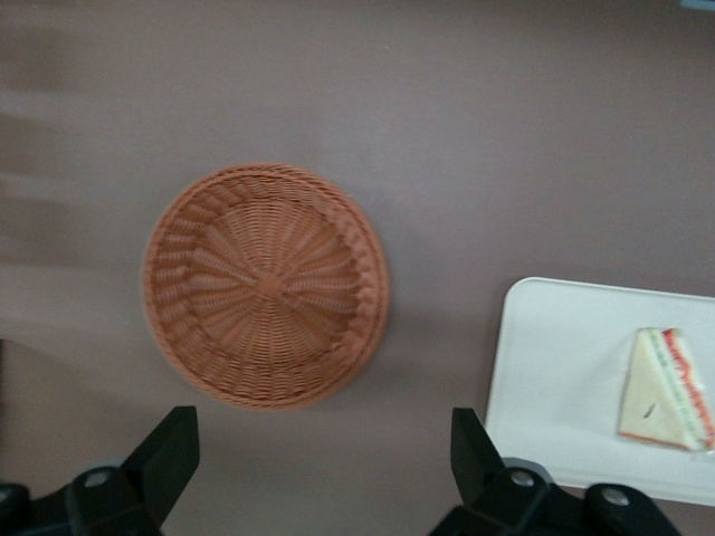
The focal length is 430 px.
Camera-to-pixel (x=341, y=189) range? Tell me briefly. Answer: The distance between the lens and pixel (x=341, y=189) is 54.0 cm.
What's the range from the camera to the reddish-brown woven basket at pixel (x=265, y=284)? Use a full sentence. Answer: The camera sees the reddish-brown woven basket at pixel (x=265, y=284) at a depth of 54.6 cm.
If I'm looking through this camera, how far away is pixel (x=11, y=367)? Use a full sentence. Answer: Relative to the camera, pixel (x=11, y=367) sits at a depth of 59.4 cm.
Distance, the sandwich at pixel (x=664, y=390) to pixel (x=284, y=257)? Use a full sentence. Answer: Pixel (x=284, y=257) lies at a distance from the sandwich at pixel (x=664, y=390) of about 50.6 cm.
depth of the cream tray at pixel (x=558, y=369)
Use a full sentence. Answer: The scene depth at the cream tray at pixel (x=558, y=369) is 54.7 cm.
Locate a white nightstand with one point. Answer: I'd need a view that shows the white nightstand, and this one doesn't.
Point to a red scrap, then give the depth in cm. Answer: No red scrap in view, so I can't say.
